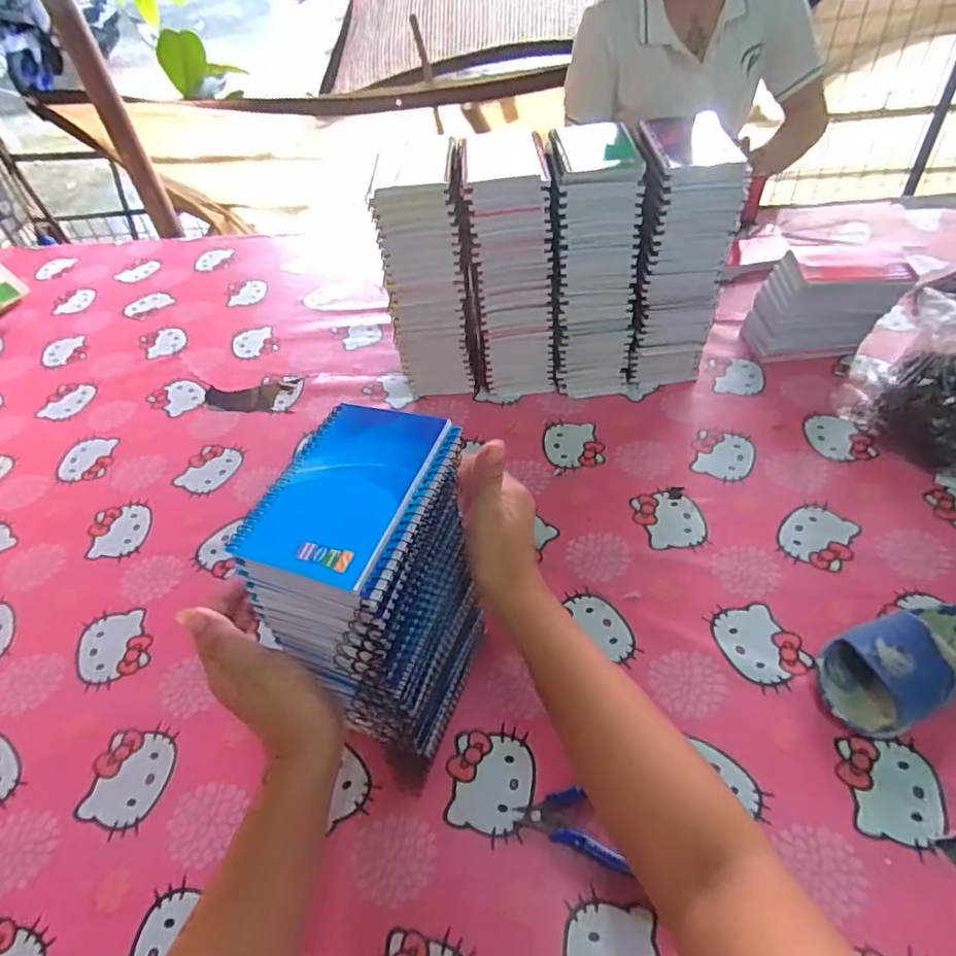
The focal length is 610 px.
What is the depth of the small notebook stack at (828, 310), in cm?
80.7
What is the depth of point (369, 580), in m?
0.40
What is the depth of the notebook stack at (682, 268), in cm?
76.5
